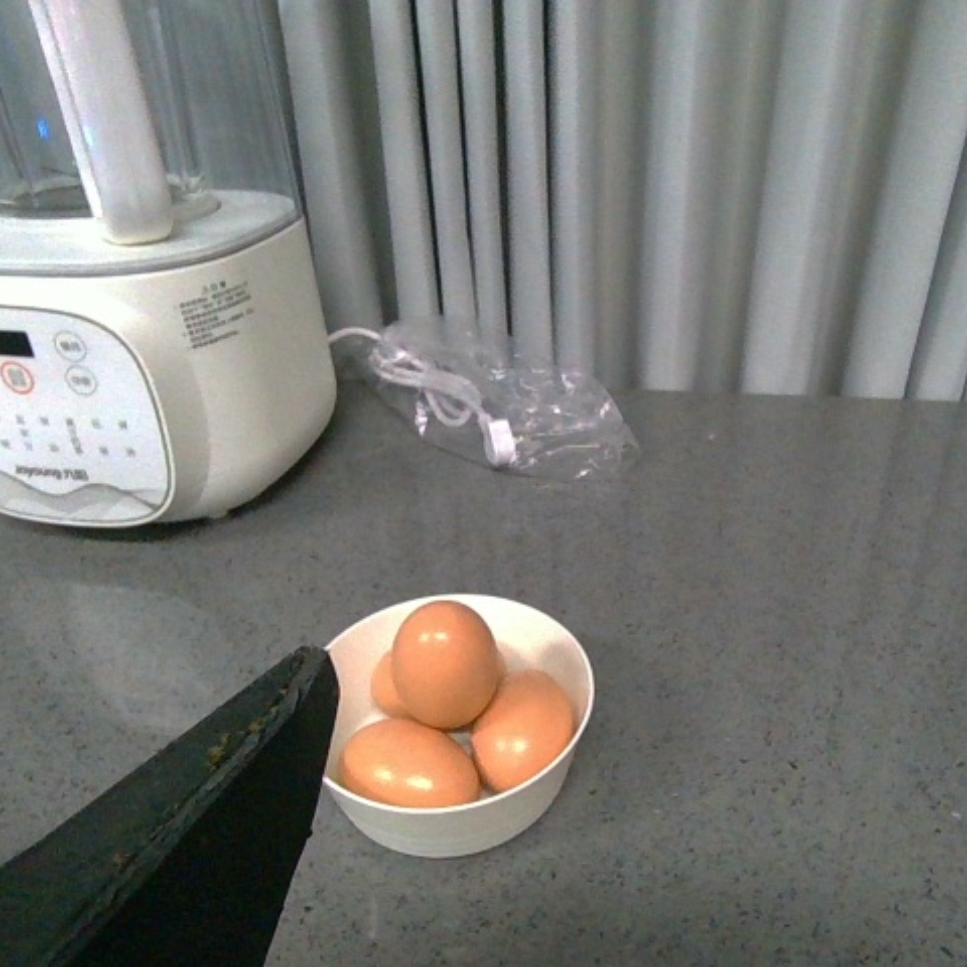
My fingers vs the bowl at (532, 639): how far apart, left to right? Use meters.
left by 0.031
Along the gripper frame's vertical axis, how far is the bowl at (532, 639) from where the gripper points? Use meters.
down by 0.172
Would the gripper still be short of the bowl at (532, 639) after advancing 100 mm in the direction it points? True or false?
true
